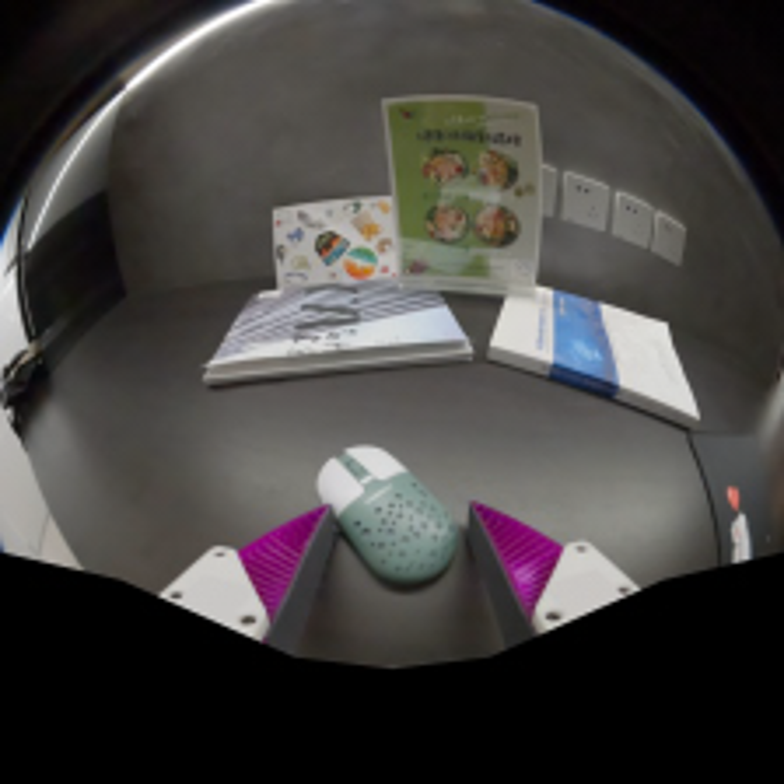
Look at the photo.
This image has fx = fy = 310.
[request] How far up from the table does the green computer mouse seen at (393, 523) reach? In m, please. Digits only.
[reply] 0.034
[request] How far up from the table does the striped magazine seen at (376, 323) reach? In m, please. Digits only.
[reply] 0.024
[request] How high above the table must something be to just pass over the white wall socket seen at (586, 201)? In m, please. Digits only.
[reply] 0.232
